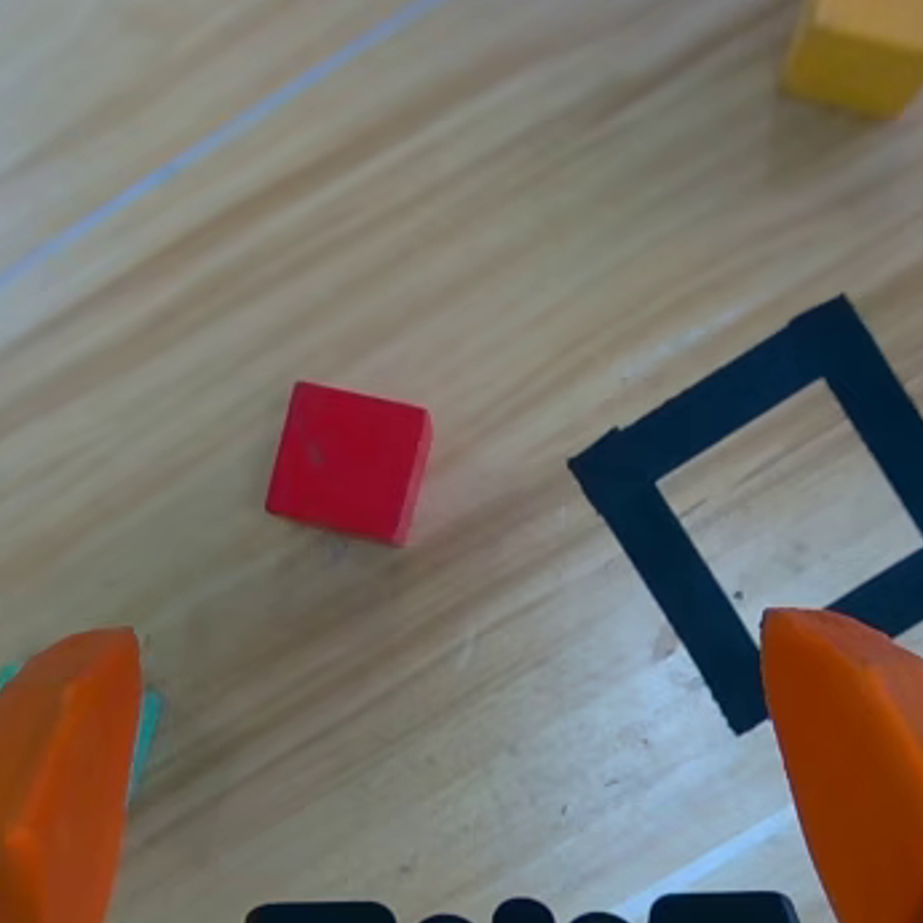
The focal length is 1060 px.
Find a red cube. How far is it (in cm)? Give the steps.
Position in the image: (351, 450)
Edges: (279, 444), (422, 480)
Span in pixels = sqrt((422 - 279)^2 + (480 - 444)^2) = 147 px
Physical span ≈ 4.3 cm
Depth = focal length * physical span / span in pixels = 1060 * 4.3 / 147 = 31.0 cm
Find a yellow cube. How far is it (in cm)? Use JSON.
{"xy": [881, 14], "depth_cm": 29.4}
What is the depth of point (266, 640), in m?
0.347
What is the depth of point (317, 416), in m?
0.306
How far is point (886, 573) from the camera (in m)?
0.331
